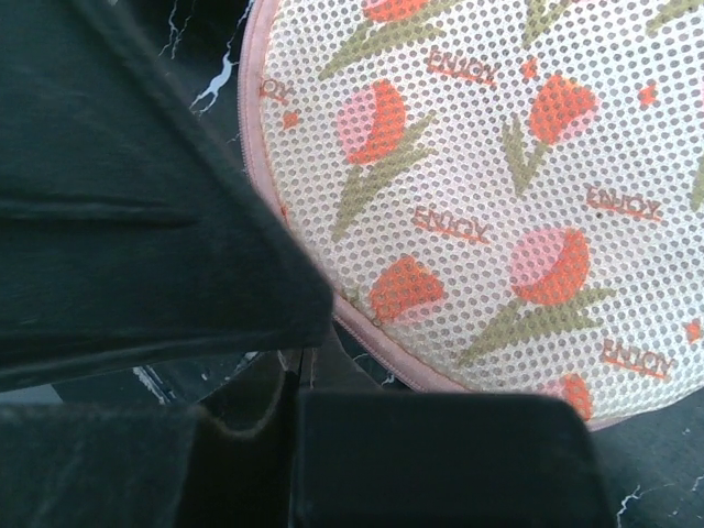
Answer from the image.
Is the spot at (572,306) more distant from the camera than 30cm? no
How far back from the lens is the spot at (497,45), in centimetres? 15.3cm
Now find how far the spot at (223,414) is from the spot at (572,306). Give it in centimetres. 10.4cm
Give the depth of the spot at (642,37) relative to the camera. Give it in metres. 0.151m
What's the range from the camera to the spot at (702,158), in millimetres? 143mm
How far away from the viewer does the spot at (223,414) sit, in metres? 0.069m
